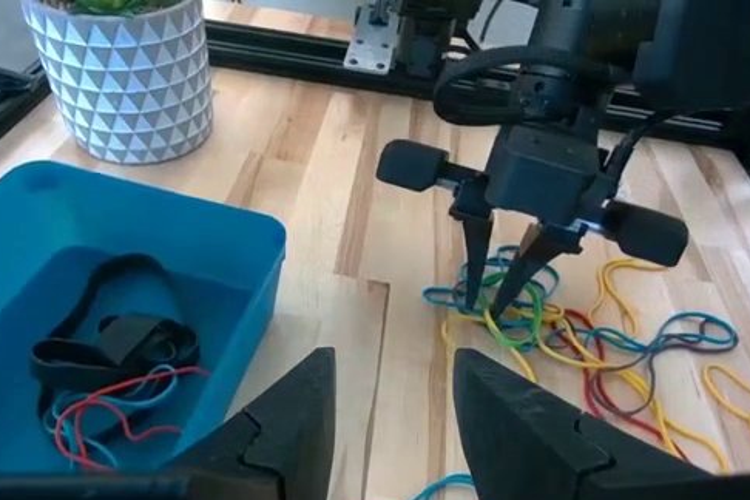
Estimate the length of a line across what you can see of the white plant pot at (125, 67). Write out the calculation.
Physical size ≈ 12.1 cm
Edge pixels: (50, 81), (209, 81)
Size in pixels = 209 − 50 = 159 px
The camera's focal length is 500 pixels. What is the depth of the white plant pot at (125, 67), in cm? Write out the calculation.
Depth = focal length × physical size ÷ size in pixels = 500 × 12.1 ÷ 159 = 38.1 cm
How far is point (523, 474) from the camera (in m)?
0.07
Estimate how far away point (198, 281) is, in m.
0.35
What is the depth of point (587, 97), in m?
0.28
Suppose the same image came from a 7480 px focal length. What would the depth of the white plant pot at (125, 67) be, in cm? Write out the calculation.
Depth = focal length × physical size ÷ size in pixels = 7480 × 12.1 ÷ 159 = 569.2 cm
